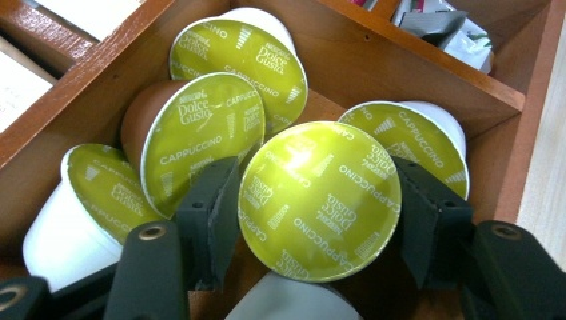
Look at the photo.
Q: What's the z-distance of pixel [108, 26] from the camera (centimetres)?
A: 10.1 cm
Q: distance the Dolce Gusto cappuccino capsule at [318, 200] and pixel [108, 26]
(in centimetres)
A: 9.4 cm
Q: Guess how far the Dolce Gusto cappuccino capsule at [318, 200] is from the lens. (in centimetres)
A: 7.7 cm
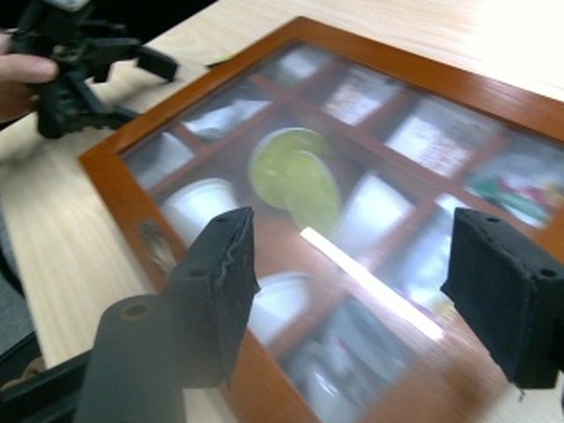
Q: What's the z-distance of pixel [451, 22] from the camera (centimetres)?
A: 34.4 cm
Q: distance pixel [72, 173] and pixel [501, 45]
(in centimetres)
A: 39.3 cm
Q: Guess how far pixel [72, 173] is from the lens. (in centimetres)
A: 37.9 cm
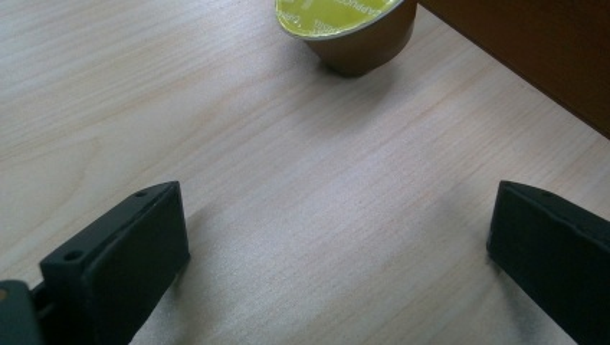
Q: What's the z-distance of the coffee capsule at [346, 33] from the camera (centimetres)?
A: 9.8 cm
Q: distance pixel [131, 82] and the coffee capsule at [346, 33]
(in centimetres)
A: 9.2 cm
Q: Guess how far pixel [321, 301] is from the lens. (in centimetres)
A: 9.5 cm
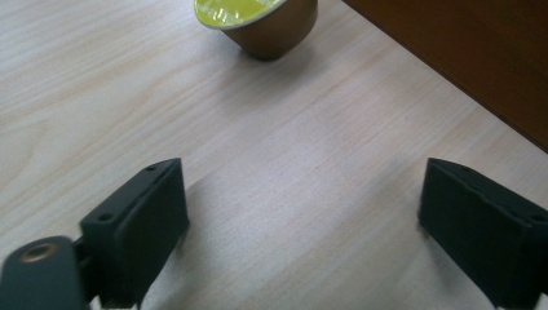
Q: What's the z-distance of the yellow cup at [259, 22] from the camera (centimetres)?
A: 10.2 cm
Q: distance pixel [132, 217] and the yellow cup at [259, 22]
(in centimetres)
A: 7.8 cm
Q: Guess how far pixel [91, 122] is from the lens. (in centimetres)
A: 12.2 cm
